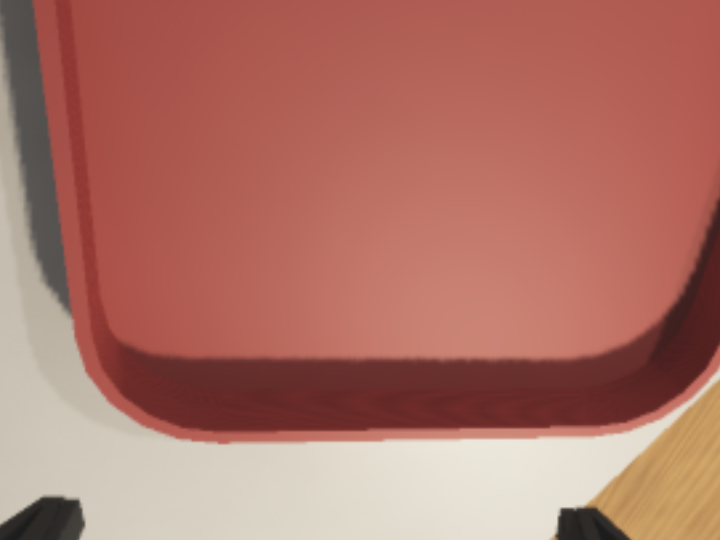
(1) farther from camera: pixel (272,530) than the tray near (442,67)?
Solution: Yes
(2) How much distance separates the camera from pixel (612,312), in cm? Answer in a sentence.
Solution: Looking through the camera, pixel (612,312) is about 33.4 cm away.
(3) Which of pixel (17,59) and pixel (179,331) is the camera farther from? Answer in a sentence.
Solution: Between pixel (17,59) and pixel (179,331), the object deeper in the scene is pixel (179,331).
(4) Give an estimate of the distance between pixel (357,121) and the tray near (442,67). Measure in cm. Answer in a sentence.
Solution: The actual distance between pixel (357,121) and the tray near (442,67) is close to 3.1 cm.
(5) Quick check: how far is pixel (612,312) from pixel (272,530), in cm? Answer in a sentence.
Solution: The vector from pixel (612,312) to pixel (272,530) has a length of 17.4 cm.
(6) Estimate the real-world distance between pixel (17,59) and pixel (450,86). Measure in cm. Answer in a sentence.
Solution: The distance separating pixel (17,59) and pixel (450,86) is roughly 13.1 cm.
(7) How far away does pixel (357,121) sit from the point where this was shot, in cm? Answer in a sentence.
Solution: By my estimate, pixel (357,121) is 28.5 cm from the camera.
